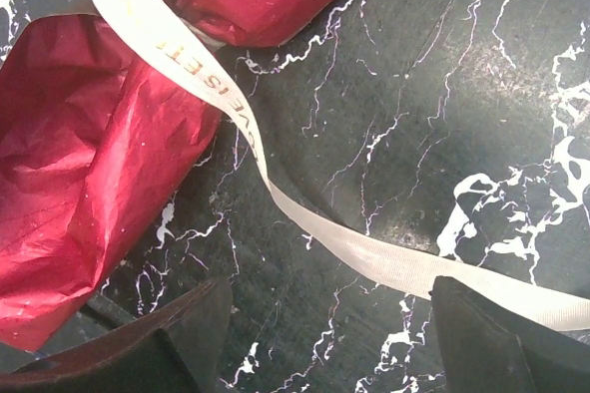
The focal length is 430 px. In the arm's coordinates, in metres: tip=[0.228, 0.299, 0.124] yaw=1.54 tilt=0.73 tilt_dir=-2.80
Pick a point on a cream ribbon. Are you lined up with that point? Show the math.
Cream ribbon: pixel (151, 30)
Spot straight below the gripper: (377, 224)
Gap right in the image: about -0.084 m
Gap up in the image: about 0.093 m
Image right, in the arm's axes = (cos(yaw), sin(yaw)) = (cos(1.54), sin(1.54)) = (0.031, 1.000)
Image up, in the arm's axes = (-sin(yaw), cos(yaw)) = (-1.000, 0.031)
Move = gap right * image right + gap up * image up = -0.084 * (0.031, 1.000) + 0.093 * (-1.000, 0.031) = (-0.096, -0.081) m
New position = tip + move = (0.228, 0.299) + (-0.096, -0.081) = (0.132, 0.218) m
Length of the move = sqrt((-0.096)^2 + (-0.081)^2) = 0.126 m
Lined up (within 0.02 m)? 0.126 >= 0.02, so no
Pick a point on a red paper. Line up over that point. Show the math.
Red paper: pixel (48, 183)
Spot straight below the gripper: (377, 224)
Gap right in the image: about -0.153 m
Gap up in the image: about 0.026 m
Image right, in the arm's axes = (cos(yaw), sin(yaw)) = (cos(1.54), sin(1.54)) = (0.031, 1.000)
Image up, in the arm's axes = (-sin(yaw), cos(yaw)) = (-1.000, 0.031)
Move = gap right * image right + gap up * image up = -0.153 * (0.031, 1.000) + 0.026 * (-1.000, 0.031) = (-0.031, -0.152) m
New position = tip + move = (0.228, 0.299) + (-0.031, -0.152) = (0.197, 0.147) m
Length of the move = sqrt((-0.031)^2 + (-0.152)^2) = 0.155 m
Lined up already (within 0.02 m)? 0.155 >= 0.02, so no
